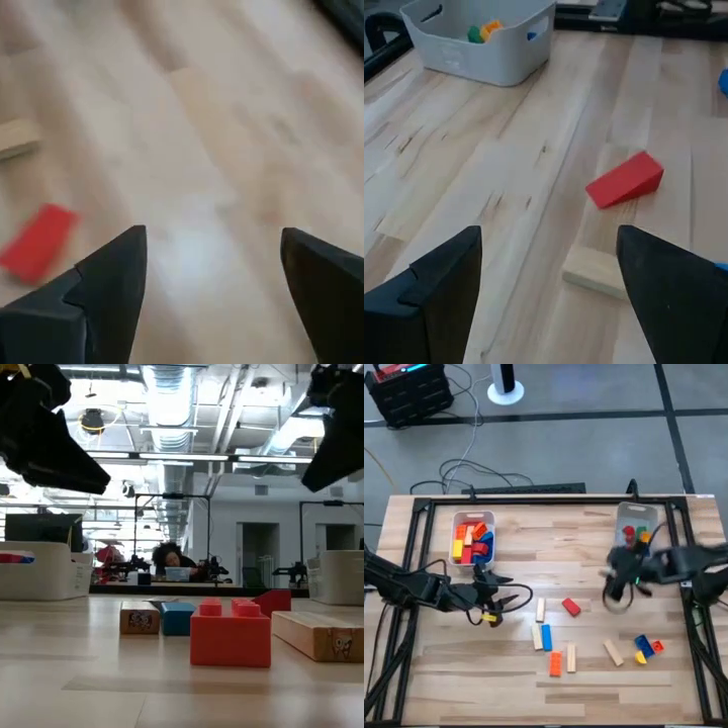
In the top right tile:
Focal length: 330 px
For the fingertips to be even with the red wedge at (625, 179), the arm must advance 0.181 metres.
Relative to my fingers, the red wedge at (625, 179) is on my right.
